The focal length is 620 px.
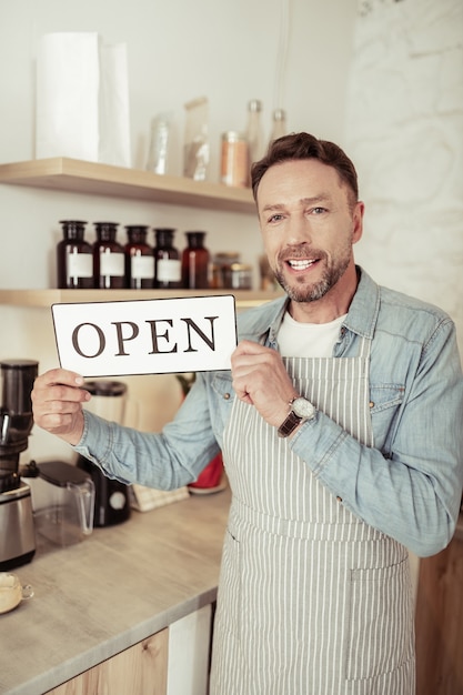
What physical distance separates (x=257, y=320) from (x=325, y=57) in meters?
1.51

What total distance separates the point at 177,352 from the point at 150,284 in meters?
0.64

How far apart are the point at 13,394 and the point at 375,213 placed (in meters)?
1.54

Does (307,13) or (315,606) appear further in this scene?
(307,13)

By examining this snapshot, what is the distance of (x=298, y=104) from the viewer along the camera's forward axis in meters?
2.36

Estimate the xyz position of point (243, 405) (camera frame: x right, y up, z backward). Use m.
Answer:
(0.02, -0.12, -1.25)

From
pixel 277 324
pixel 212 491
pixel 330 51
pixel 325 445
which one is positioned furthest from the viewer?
pixel 330 51

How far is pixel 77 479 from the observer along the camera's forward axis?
5.20 feet

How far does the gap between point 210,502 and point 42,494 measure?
522mm

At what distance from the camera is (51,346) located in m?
1.74

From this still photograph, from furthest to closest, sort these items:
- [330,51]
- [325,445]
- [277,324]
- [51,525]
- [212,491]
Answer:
[330,51]
[212,491]
[51,525]
[277,324]
[325,445]

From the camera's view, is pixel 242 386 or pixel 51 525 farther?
pixel 51 525

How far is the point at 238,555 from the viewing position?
48.2 inches

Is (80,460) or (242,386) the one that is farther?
(80,460)

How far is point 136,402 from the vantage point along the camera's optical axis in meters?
1.93

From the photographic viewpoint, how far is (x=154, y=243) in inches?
74.3

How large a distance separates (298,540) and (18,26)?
1.38 metres

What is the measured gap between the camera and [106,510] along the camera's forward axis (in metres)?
1.66

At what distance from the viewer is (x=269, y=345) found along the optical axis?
1.29m

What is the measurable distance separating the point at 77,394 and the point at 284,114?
139 centimetres

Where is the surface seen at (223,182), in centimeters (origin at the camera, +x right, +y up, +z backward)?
(-2, 51, -195)

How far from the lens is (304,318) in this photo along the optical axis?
1252 millimetres

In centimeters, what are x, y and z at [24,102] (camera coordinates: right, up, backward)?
(-52, 62, -158)
